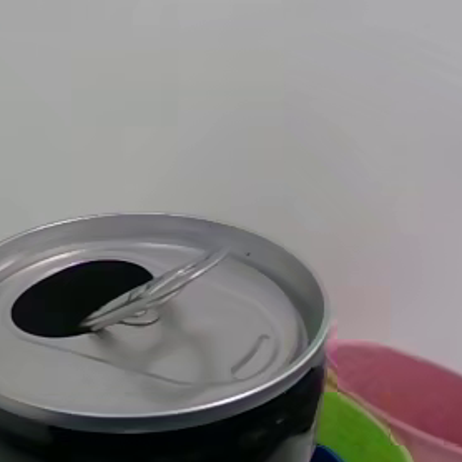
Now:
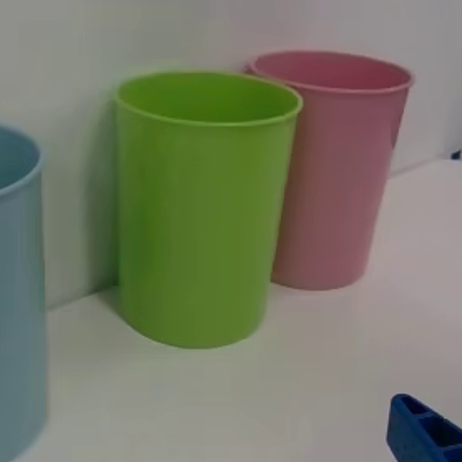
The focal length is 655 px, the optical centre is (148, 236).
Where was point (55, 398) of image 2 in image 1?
out of view
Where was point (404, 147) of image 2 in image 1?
out of view
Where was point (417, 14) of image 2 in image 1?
out of view
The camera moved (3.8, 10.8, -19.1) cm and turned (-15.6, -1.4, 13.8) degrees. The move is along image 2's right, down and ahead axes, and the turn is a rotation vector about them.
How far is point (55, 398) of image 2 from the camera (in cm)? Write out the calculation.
Match in image 1: out of view, so can't triangulate
Estimated depth ~ 55.5 cm
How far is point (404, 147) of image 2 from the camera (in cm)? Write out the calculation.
Match in image 1: out of view, so can't triangulate
Estimated depth ~ 96.9 cm
